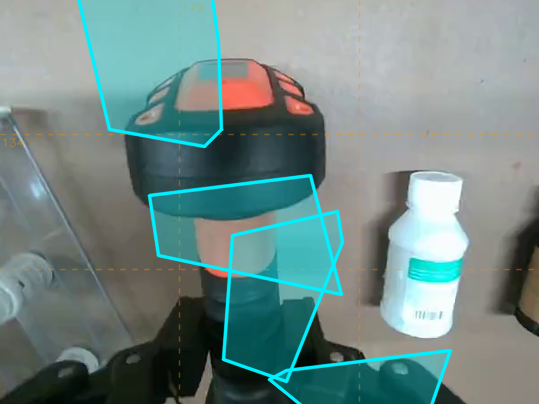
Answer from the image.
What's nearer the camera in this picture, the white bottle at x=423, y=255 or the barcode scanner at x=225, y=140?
barcode scanner
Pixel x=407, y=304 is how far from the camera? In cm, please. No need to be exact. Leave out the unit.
21
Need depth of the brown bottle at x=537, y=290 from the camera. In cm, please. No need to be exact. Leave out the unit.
23
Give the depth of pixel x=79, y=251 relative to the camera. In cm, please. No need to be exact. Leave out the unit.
24
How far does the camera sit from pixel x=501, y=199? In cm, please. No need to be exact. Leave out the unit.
23
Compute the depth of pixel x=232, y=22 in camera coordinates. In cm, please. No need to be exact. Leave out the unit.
20
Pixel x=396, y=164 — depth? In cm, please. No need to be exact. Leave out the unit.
22
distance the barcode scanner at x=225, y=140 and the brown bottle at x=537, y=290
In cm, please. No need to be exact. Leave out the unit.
25
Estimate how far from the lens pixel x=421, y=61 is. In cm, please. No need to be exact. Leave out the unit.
20
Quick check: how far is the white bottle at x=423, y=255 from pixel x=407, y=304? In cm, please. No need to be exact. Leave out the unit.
3
